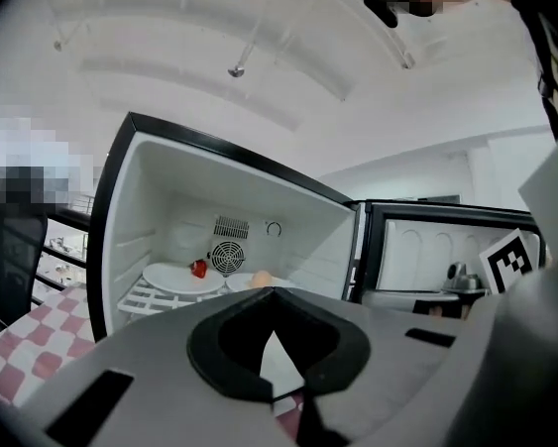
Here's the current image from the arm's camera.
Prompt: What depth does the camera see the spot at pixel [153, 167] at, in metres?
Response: Approximately 0.158 m.

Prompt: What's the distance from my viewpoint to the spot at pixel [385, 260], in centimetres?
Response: I'd say 23.1 cm.

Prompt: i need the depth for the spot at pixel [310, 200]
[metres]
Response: Roughly 0.244 m.

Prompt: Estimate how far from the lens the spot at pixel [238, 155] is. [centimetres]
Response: 15.9 cm, roughly.

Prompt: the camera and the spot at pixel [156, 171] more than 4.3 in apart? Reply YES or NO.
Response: YES.

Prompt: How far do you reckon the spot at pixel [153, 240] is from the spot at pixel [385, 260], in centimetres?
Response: It comes to 43.9 cm.

